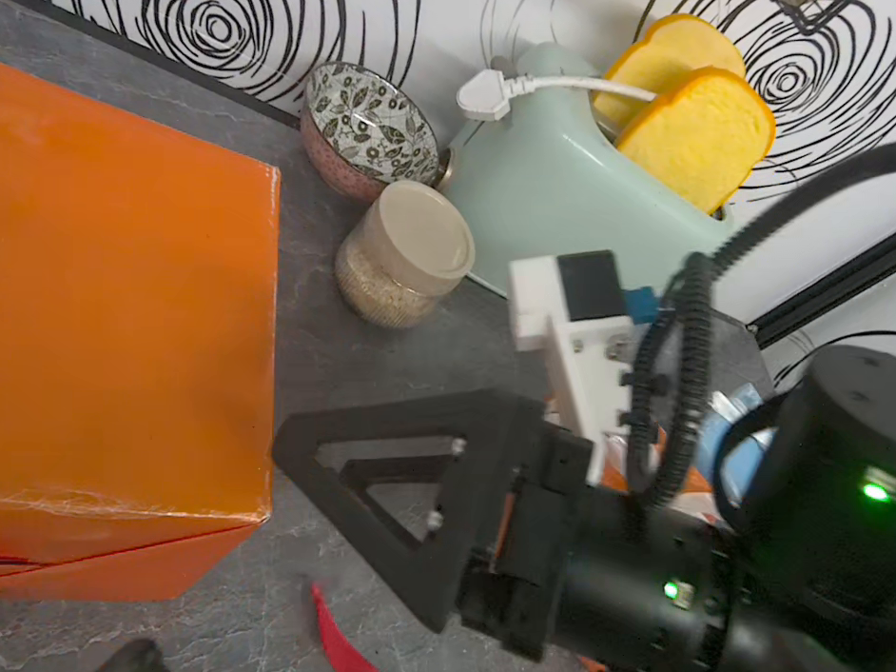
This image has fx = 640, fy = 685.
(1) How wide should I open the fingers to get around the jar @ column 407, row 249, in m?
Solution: 0.098
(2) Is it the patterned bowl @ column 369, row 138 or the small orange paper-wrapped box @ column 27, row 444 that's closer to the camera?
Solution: small orange paper-wrapped box
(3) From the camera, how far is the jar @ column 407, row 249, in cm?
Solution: 41.8
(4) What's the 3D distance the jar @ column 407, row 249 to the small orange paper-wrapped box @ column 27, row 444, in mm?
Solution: 247
